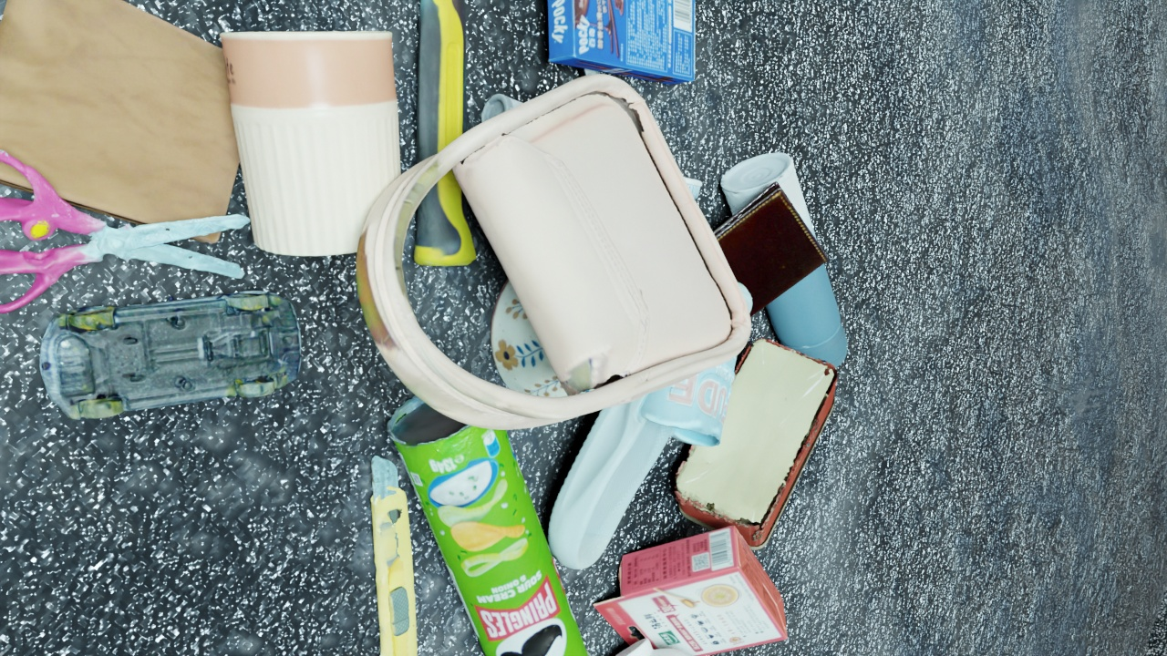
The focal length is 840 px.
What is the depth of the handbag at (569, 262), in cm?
46.3
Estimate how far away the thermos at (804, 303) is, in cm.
77.1
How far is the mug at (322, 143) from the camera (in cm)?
44.8
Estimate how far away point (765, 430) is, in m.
0.682
